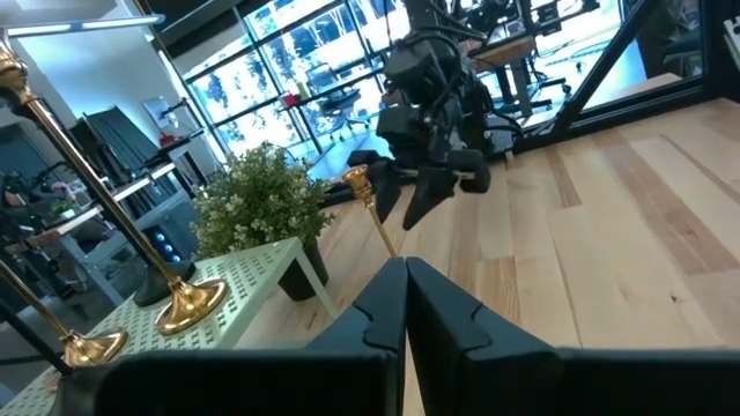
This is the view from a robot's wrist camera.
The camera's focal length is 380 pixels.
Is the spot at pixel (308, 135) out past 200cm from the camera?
Yep
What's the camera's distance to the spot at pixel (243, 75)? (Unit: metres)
4.633m
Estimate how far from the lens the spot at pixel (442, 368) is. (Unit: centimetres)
6.9cm
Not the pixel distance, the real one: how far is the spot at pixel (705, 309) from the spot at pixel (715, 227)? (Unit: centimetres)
12.0cm
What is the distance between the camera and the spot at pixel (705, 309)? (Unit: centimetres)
30.0cm
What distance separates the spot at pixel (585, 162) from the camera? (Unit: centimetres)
59.1cm
